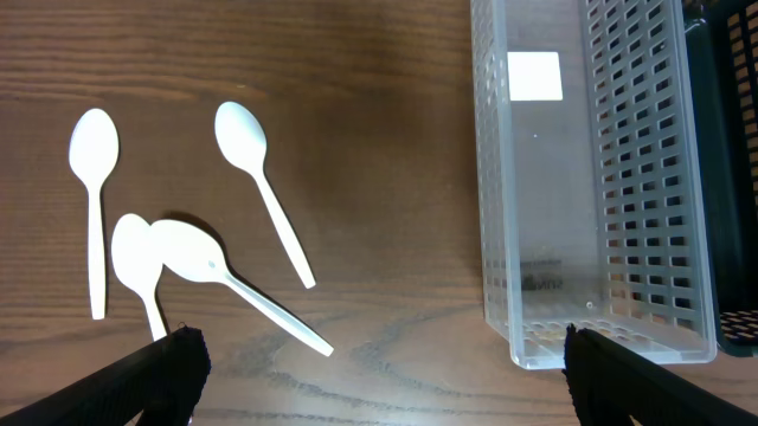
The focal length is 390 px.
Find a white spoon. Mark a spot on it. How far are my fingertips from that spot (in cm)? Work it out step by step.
Where the fingertips would meet: pixel (378, 349), depth ≈ 9.5 cm
White spoon: pixel (92, 149), depth ≈ 30.7 cm
Ahead = object depth − fingertip depth = 30.7 − 9.5 = 21.2 cm
Right of the fingertips ≈ -23.2 cm
Down from the fingertips ≈ -8.5 cm
Straight-line distance = √(ahead² + right² + down²) = √(21.2² + (-23.2)² + (-8.5)²) = 32.6 cm
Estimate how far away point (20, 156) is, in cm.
30.3
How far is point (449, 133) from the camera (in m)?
0.329
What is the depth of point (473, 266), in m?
0.319
